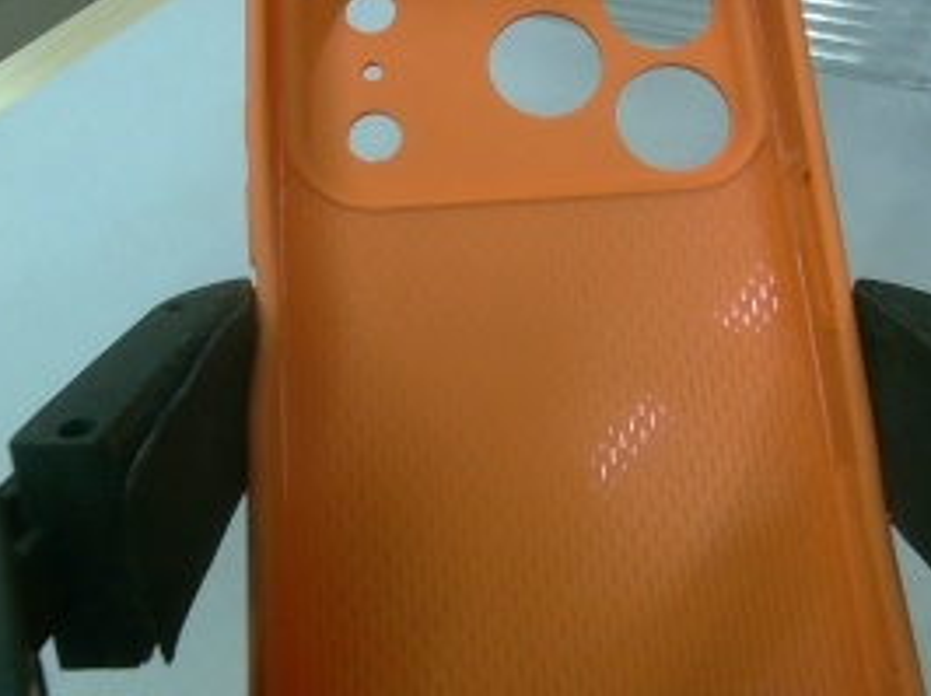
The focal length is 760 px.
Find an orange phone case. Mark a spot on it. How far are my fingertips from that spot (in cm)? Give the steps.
Where the fingertips would meet: at (542, 327), depth ≈ 11.4 cm
Orange phone case: at (565, 498), depth ≈ 8.9 cm
Ahead = object depth − fingertip depth = 8.9 − 11.4 = -2.5 cm
Right of the fingertips ≈ 0.1 cm
Down from the fingertips ≈ 1.8 cm
Distance = √(ahead² + right² + down²) = √((-2.5)² + 0.1² + 1.8²) = 3.1 cm
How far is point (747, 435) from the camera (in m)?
0.090
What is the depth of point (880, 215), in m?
0.210
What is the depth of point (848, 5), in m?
0.270
